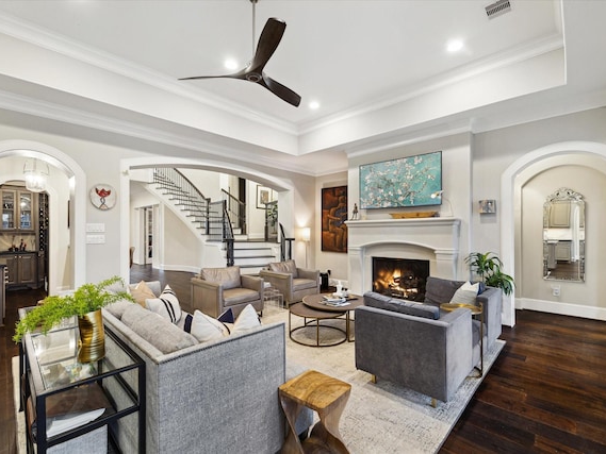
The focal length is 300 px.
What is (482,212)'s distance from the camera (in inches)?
183

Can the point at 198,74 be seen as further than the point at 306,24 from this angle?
Yes

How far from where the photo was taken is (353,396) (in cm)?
256

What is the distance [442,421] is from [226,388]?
169cm

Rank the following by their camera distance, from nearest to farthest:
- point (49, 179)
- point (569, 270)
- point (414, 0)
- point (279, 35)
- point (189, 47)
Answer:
1. point (279, 35)
2. point (414, 0)
3. point (189, 47)
4. point (569, 270)
5. point (49, 179)

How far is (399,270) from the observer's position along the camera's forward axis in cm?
579

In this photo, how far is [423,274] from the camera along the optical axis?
5497 mm

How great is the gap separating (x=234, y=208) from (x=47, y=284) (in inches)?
217

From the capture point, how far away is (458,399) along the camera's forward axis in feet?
8.27

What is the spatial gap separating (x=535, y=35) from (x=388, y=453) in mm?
4440

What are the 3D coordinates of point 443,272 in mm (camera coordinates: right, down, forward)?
(2254, 736, 4862)

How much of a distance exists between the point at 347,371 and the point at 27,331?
257 centimetres

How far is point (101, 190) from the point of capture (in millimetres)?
4283

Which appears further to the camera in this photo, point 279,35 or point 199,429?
point 279,35

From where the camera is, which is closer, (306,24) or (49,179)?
(306,24)

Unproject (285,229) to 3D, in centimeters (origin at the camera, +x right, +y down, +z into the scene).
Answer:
(-43, 5, 733)

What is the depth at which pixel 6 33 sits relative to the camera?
306cm

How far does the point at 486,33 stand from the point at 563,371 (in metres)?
3.67

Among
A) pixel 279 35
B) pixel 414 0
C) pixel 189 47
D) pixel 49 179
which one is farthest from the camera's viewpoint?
pixel 49 179

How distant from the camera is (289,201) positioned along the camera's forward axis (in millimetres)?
7216

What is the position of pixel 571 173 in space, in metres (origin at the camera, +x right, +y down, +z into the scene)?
(4.36, -0.87, 4.98)

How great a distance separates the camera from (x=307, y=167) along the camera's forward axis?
733 cm

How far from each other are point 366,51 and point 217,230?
247 inches
